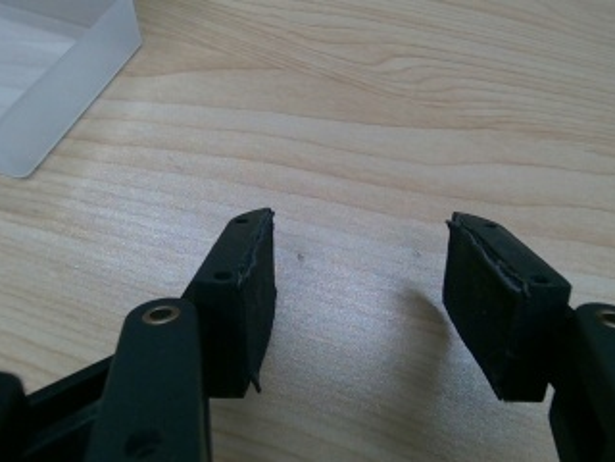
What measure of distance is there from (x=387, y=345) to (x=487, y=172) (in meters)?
0.07

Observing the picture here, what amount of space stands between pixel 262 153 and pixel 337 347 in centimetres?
6.5

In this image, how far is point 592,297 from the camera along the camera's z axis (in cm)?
11.5

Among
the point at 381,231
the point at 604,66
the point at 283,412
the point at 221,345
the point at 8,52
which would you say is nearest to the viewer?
the point at 221,345

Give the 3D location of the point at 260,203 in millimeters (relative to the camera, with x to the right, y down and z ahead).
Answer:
(-14, -8, 124)

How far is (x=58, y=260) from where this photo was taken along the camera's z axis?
110mm

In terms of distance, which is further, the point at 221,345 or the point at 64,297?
the point at 64,297

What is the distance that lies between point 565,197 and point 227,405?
0.12 meters

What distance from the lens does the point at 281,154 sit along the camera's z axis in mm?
134

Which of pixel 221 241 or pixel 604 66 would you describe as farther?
pixel 604 66

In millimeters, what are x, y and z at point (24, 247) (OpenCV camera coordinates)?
(-74, 4, 112)

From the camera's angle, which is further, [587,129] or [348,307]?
[587,129]

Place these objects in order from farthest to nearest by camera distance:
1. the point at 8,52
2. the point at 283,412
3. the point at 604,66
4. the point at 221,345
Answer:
the point at 604,66, the point at 8,52, the point at 283,412, the point at 221,345

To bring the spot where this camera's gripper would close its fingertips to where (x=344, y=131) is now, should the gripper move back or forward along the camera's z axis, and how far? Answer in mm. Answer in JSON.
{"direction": "forward", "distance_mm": 29}

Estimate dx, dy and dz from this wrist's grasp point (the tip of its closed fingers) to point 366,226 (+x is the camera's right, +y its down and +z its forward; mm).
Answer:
(3, -8, 10)

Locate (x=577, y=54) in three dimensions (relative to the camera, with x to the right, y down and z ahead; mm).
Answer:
(117, -76, 174)

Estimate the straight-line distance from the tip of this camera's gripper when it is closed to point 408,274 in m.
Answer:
0.02

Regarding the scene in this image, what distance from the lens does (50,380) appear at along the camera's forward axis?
0.314 feet

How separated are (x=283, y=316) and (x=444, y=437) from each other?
1.86 inches

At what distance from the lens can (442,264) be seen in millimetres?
117

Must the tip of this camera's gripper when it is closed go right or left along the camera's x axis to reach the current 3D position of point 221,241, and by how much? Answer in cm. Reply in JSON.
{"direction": "left", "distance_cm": 3.0}

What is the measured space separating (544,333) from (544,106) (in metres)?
0.12

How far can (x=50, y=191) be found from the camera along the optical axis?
12.1 centimetres

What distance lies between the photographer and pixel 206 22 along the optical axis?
16.5cm

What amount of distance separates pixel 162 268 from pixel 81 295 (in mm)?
20

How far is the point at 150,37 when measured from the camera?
158mm

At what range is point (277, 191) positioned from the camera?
4.97 inches
